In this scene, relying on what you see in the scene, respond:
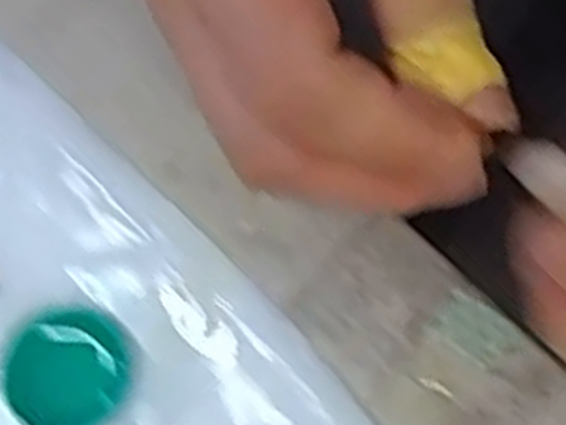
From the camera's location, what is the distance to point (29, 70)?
299 millimetres

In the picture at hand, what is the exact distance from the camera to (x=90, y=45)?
0.994 ft

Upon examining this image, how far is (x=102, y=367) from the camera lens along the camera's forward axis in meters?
0.279

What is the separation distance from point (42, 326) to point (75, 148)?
0.049m

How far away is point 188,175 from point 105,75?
0.120ft

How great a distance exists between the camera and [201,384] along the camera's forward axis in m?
0.282

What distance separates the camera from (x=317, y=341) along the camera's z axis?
284 millimetres

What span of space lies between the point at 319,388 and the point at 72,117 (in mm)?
99

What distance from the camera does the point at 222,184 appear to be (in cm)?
29.9

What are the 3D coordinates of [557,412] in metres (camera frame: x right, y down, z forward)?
(0.071, 0.052, 0.284)

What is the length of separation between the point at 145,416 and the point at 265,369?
33 millimetres

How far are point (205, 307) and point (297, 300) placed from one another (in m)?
0.024

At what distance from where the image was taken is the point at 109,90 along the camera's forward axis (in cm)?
30.0

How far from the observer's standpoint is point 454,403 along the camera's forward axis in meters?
0.285

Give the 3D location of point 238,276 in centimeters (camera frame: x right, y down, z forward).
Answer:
(-1.2, 1.7, 28.8)

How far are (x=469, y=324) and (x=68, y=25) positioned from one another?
138 mm

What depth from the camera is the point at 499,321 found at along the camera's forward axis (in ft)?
0.943

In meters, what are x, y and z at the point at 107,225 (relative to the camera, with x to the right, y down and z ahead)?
(-0.047, 0.003, 0.290)
